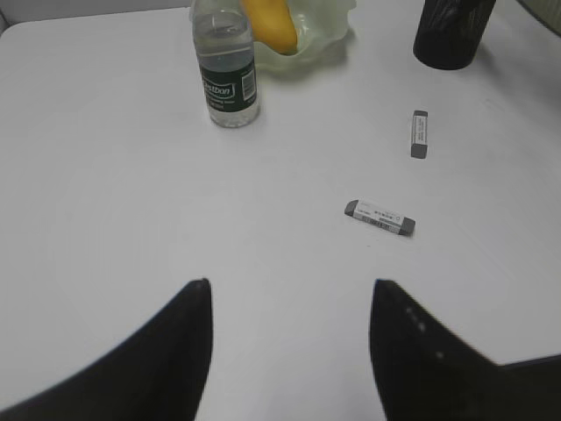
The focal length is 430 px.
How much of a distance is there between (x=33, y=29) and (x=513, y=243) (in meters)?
0.68

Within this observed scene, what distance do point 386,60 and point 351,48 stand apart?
0.05m

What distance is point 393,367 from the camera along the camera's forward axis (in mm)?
99

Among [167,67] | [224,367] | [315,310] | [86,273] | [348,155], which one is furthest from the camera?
[167,67]

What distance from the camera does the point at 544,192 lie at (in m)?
0.43

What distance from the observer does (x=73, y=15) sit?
2.125 ft

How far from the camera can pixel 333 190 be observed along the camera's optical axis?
1.420 feet

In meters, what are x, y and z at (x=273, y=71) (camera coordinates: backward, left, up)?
(-0.554, 0.010, 0.159)

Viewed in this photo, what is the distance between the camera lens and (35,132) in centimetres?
49.1

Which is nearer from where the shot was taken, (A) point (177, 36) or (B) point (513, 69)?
(B) point (513, 69)

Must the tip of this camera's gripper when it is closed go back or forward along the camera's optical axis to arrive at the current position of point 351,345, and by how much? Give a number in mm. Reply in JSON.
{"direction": "forward", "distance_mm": 218}

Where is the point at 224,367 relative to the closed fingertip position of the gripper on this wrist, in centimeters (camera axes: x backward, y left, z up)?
(-21.0, 4.5, -9.6)

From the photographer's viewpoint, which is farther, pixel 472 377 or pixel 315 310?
pixel 315 310

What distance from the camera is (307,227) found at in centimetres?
40.6

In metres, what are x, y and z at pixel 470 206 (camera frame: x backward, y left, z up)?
(-0.418, -0.182, -0.011)

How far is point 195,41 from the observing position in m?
0.42

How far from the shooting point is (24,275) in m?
0.38

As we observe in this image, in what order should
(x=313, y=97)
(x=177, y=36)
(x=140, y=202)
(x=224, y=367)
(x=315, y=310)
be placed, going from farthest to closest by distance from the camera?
(x=177, y=36) > (x=313, y=97) > (x=140, y=202) > (x=315, y=310) > (x=224, y=367)

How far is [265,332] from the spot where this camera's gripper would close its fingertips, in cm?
23.8

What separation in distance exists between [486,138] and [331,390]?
319 millimetres

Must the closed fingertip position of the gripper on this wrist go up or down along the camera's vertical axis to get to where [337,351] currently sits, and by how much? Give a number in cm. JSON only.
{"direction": "down", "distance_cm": 8.5}

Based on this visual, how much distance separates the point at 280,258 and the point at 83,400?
1.060ft

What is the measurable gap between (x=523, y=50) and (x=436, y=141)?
0.22 metres

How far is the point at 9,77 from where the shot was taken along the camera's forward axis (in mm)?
556

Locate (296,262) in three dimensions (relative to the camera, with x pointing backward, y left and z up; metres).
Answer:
(-0.384, -0.014, -0.060)

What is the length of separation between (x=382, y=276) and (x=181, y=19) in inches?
18.83

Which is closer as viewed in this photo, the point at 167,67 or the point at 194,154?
the point at 194,154
